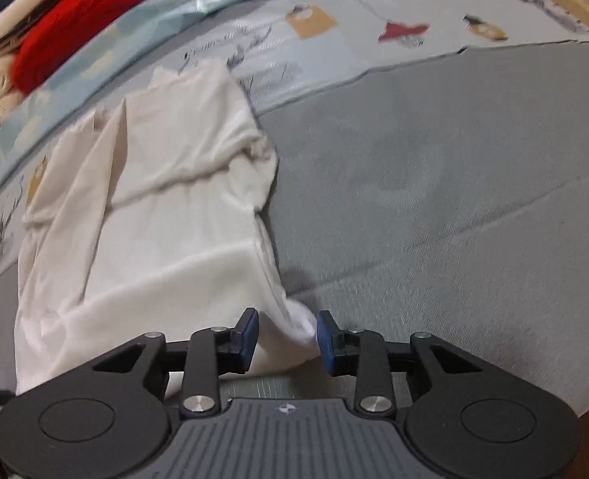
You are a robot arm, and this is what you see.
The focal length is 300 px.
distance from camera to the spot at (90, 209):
12 inches
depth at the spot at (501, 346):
6 inches
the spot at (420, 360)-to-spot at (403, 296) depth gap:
4 inches
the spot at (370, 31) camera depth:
12 inches
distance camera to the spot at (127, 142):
12 inches
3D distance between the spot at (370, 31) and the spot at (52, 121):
29 inches
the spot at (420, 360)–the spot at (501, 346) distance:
5 inches
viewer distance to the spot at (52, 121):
20 inches
